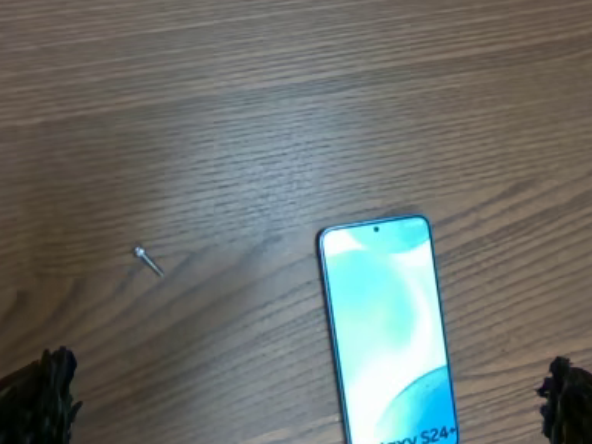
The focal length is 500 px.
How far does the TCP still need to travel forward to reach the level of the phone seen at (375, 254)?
The phone seen at (375, 254): 20.1 cm.
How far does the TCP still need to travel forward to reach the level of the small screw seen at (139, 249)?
The small screw seen at (139, 249): 17.9 cm.
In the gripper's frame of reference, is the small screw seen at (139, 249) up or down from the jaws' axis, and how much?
It's 7.5 cm down in the gripper's frame.
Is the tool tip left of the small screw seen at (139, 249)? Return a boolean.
False
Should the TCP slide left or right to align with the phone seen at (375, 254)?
The answer is right.
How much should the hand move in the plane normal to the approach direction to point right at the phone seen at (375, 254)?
It's 3.9 cm right and 9.1 cm down.
